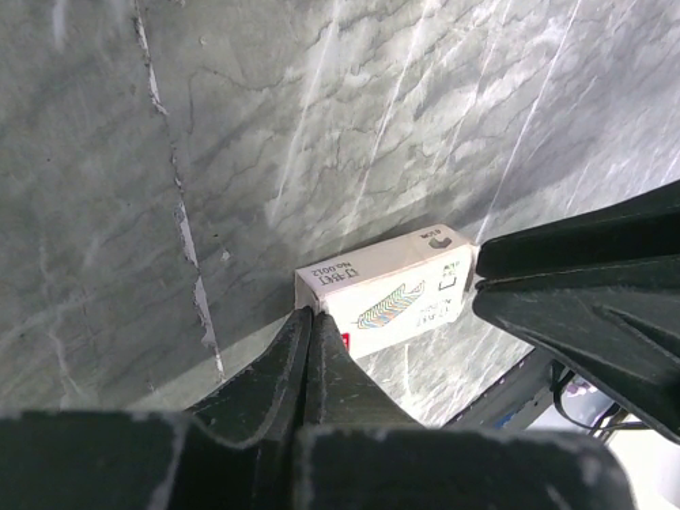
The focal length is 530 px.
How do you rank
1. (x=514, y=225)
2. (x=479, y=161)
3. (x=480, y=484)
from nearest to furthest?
(x=480, y=484)
(x=479, y=161)
(x=514, y=225)

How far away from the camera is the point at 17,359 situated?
10.6cm

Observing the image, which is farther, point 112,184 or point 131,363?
point 131,363

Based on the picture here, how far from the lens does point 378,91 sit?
0.443 ft

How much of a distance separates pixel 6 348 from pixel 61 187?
0.117 ft

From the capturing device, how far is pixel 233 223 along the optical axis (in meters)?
0.125

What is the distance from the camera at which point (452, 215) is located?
0.191 meters

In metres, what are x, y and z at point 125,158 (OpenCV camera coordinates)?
(-0.040, -0.018, 0.099)

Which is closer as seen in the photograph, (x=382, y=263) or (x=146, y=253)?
(x=146, y=253)

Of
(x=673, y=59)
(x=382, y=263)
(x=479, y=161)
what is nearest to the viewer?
(x=382, y=263)

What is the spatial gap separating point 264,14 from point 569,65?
0.134 m

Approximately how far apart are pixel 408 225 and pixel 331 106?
0.198 feet

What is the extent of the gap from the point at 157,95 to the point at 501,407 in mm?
333

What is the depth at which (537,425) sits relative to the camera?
0.454 metres

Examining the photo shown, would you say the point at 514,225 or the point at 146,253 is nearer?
the point at 146,253

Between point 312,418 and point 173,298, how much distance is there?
60mm

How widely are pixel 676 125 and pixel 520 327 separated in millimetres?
225

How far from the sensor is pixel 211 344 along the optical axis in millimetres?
142

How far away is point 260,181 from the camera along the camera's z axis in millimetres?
124

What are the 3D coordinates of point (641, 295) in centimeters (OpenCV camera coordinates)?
(8.2, 1.1, 14.5)

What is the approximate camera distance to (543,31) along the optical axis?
6.69 inches

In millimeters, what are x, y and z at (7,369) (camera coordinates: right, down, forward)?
(-67, 23, 105)

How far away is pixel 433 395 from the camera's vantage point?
0.896 ft
